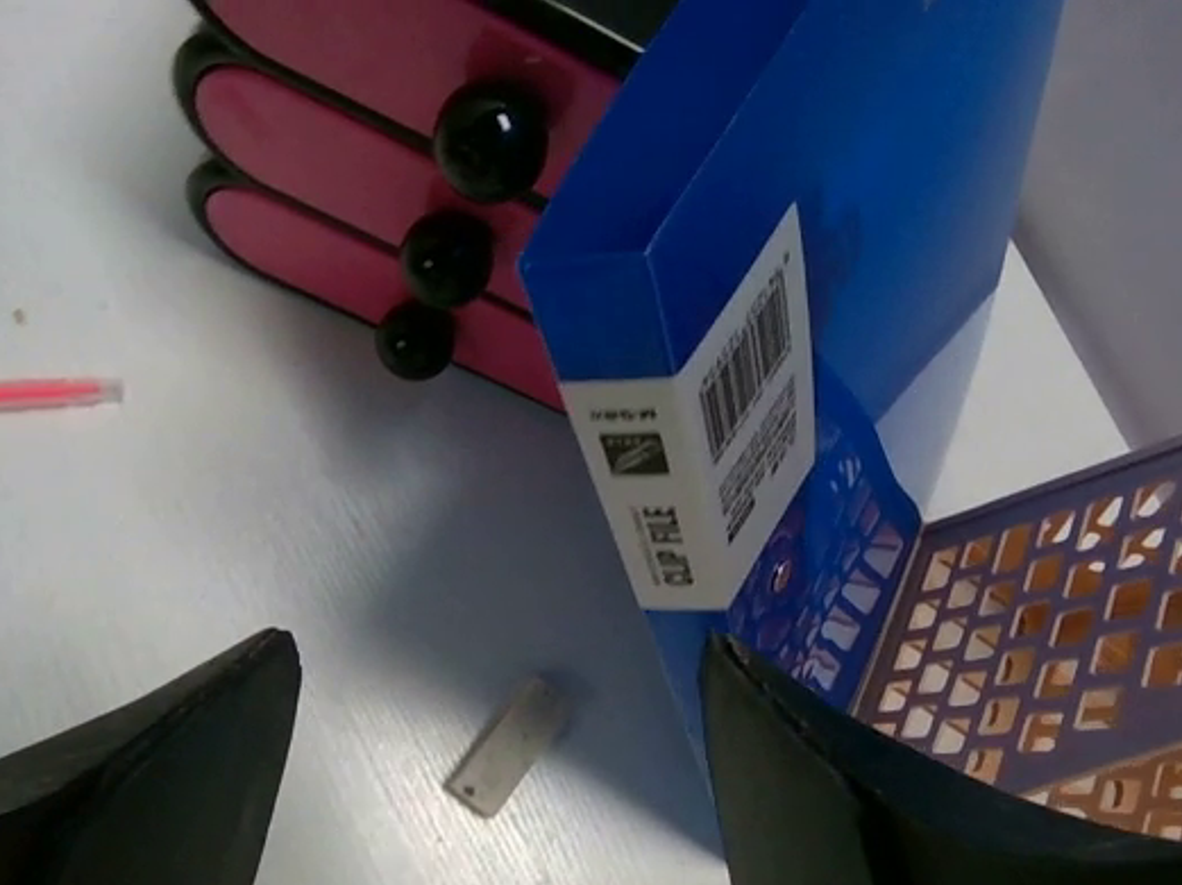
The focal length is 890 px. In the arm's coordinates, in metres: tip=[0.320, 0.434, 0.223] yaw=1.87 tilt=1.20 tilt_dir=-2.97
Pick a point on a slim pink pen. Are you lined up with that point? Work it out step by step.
Slim pink pen: at (1, 395)
Going straight down, the gripper lands at: (359, 747)
Offset right in the picture ≈ -0.139 m
Offset up in the picture ≈ 0.123 m
Picture right, in the arm's axes = (cos(yaw), sin(yaw)) = (cos(1.87), sin(1.87)) = (-0.295, 0.956)
Picture up, in the arm's axes = (-sin(yaw), cos(yaw)) = (-0.956, -0.295)
Move = offset right × picture right + offset up × picture up = -0.139 × (-0.295, 0.956) + 0.123 × (-0.956, -0.295) = (-0.077, -0.169) m
Goal = tip + move = (0.320, 0.434) + (-0.077, -0.169) = (0.243, 0.265) m
Length of the move = √((-0.077)² + (-0.169)²) = 0.186 m
Lined up (within 0.02 m)? 0.186 ≥ 0.02, so no
